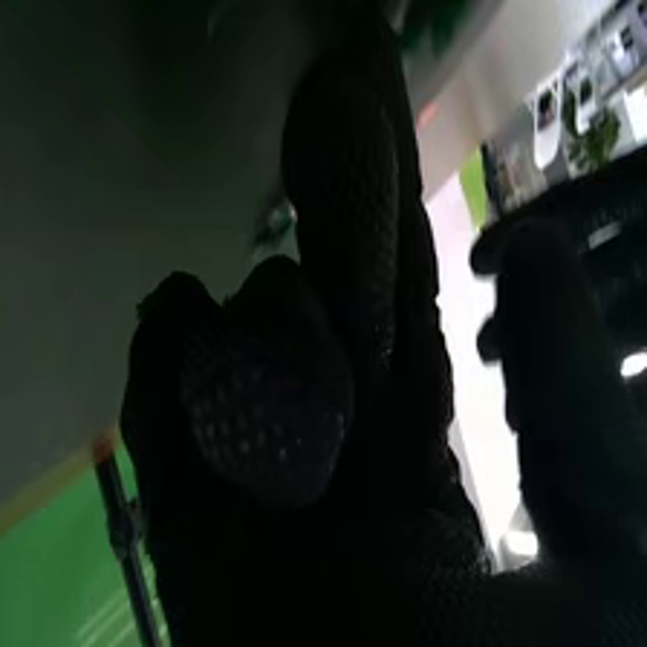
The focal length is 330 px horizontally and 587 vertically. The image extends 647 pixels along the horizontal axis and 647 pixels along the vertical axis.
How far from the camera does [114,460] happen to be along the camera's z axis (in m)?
0.381

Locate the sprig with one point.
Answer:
(275, 220)

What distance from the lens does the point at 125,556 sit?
1.222 ft

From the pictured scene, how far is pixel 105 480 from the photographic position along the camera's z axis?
37.6 centimetres
